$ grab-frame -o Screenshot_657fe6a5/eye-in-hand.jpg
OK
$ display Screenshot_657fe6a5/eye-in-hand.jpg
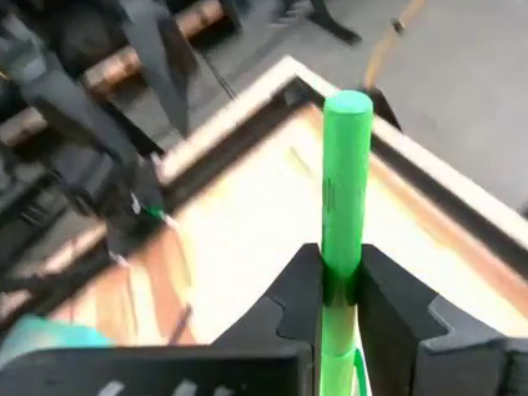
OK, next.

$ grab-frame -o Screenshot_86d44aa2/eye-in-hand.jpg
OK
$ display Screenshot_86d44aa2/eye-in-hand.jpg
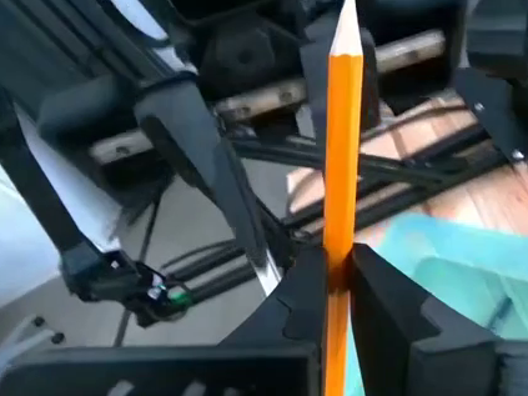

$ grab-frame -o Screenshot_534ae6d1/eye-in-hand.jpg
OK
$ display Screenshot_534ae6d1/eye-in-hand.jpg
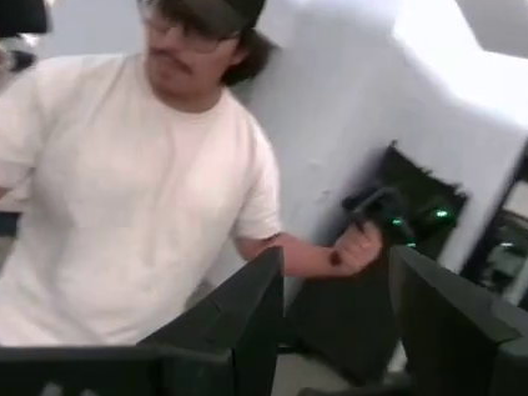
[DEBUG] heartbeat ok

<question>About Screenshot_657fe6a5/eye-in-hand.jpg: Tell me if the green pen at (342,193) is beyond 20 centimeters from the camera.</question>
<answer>no</answer>
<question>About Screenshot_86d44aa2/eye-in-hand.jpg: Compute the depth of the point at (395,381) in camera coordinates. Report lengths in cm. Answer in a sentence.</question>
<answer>Its depth is about 6.4 centimeters.</answer>
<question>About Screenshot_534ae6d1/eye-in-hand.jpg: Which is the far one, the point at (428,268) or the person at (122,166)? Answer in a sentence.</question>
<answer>I think the person at (122,166).</answer>
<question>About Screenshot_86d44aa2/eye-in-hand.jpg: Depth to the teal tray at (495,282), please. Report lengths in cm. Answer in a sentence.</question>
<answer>I'd say 37.9 centimeters.</answer>
